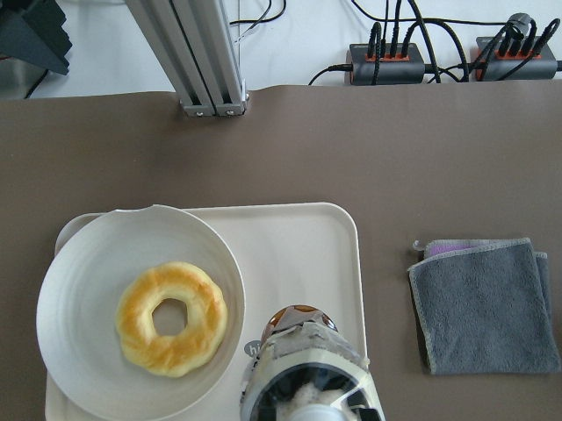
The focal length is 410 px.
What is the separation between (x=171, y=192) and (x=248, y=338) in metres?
0.172

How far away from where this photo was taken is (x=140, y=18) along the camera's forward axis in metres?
0.288

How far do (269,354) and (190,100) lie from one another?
0.298m

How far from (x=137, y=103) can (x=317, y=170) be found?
21.5cm

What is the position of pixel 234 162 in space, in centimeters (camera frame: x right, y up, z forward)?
(-5.2, 5.0, 43.8)

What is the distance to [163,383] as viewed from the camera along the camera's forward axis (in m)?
0.391

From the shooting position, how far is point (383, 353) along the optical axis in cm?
39.8

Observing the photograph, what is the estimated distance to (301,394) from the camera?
157 mm

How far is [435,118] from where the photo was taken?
0.443 metres

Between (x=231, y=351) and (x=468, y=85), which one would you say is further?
(x=468, y=85)

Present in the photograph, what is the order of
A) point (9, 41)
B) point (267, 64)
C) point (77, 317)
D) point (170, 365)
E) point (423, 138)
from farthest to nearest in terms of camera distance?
point (267, 64)
point (9, 41)
point (423, 138)
point (77, 317)
point (170, 365)

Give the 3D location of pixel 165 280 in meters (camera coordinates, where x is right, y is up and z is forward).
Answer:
(-0.110, -0.067, 0.384)

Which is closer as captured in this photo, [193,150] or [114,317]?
[114,317]

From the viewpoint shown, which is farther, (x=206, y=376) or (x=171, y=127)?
(x=171, y=127)

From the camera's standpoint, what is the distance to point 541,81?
0.448m

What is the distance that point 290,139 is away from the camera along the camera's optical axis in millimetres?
442

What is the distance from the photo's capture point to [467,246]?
0.406 meters

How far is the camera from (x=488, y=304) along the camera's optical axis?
397 millimetres

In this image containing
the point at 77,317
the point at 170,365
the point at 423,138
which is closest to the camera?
the point at 170,365

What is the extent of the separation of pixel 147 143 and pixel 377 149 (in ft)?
0.821

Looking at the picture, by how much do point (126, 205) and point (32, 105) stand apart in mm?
164

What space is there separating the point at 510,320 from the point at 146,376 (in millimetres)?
358

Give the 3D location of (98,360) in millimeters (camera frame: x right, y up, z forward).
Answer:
(-180, -149, 398)
